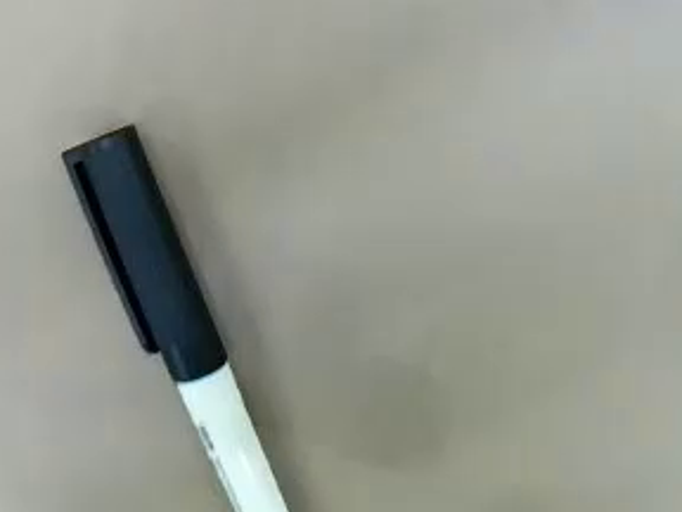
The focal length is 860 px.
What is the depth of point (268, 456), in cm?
18.5
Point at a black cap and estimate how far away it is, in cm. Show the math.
Pixel: (140, 247)
Edge pixels: (97, 140), (193, 377)
Size in the image = √((193 − 97)² + (377 − 140)²) = 256 px
Physical size ≈ 5.0 cm
Distance = focal length × physical size ÷ size in the image = 860 × 5.0 ÷ 256 = 16.8 cm
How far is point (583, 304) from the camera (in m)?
0.174
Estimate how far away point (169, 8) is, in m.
0.154
